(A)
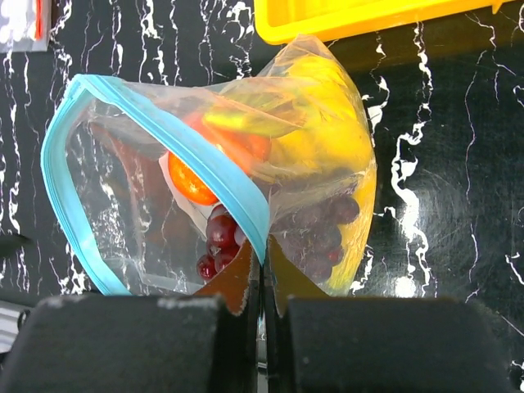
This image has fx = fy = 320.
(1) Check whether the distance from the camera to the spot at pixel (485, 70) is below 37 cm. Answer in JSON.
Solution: {"value": true}
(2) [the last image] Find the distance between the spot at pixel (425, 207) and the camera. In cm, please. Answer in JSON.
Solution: {"value_cm": 30.4}
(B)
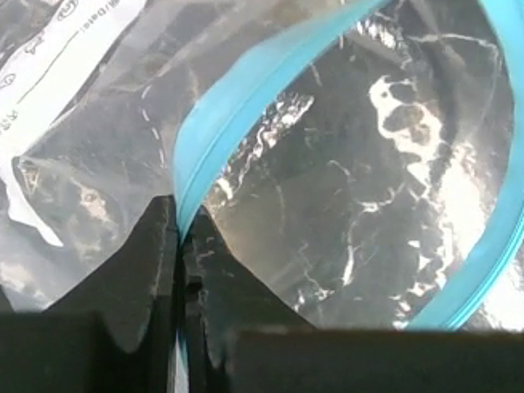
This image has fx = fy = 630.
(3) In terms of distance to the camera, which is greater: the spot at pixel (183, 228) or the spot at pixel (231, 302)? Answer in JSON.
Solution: {"value": "spot at pixel (183, 228)"}
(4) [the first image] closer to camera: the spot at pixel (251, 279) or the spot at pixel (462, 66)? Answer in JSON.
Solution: {"value": "spot at pixel (251, 279)"}
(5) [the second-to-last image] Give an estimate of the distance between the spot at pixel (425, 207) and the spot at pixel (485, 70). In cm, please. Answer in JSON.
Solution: {"value_cm": 13.0}
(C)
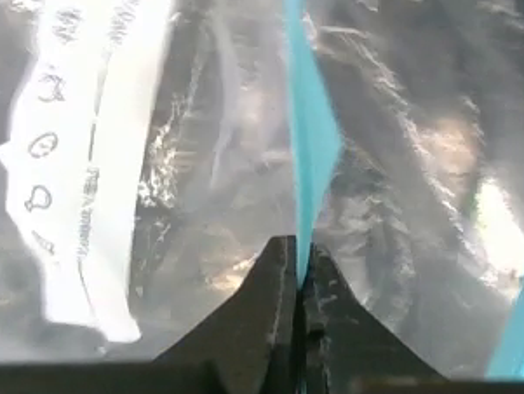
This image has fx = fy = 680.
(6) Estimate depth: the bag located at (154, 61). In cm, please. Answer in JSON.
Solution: {"value_cm": 26.7}
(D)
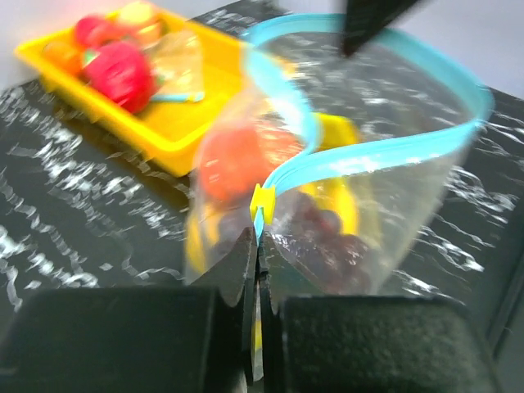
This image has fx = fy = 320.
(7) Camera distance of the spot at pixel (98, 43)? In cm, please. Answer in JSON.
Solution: {"value_cm": 50.7}
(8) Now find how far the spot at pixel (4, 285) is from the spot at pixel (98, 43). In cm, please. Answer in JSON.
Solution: {"value_cm": 38.8}
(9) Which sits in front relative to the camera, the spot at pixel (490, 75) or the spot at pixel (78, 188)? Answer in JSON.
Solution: {"value": "spot at pixel (78, 188)"}
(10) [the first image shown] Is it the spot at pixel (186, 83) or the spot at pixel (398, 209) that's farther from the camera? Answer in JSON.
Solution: {"value": "spot at pixel (186, 83)"}
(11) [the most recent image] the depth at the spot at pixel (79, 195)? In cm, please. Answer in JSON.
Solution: {"value_cm": 38.6}
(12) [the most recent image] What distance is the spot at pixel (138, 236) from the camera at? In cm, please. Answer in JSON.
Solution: {"value_cm": 35.2}
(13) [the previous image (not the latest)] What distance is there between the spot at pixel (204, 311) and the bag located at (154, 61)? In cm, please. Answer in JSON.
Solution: {"value_cm": 9.9}
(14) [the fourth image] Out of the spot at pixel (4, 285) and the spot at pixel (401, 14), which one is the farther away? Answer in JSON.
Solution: {"value": "spot at pixel (4, 285)"}
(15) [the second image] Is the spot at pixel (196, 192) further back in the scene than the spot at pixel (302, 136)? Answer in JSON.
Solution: {"value": false}
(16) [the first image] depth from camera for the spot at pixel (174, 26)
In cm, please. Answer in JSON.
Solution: {"value_cm": 39.9}
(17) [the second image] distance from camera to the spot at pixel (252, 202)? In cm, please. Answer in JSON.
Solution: {"value_cm": 26.0}
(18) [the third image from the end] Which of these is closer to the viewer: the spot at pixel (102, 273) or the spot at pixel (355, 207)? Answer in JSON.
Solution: {"value": "spot at pixel (102, 273)"}
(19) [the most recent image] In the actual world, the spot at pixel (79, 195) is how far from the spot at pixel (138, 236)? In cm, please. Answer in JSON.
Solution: {"value_cm": 10.2}
